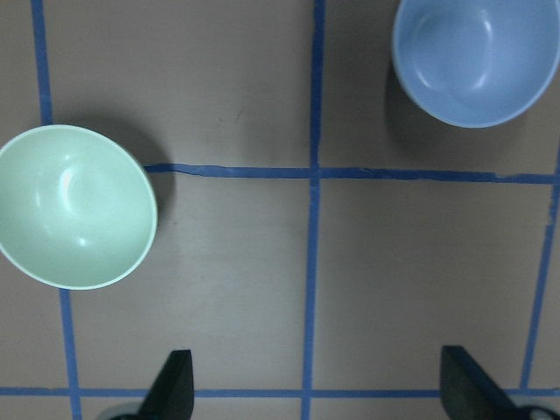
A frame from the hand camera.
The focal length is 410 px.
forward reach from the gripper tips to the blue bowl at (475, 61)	22 cm
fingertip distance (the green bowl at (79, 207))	30 cm
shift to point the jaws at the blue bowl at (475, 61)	right: 16 cm and up: 17 cm
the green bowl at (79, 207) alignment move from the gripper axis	left: 20 cm and up: 4 cm
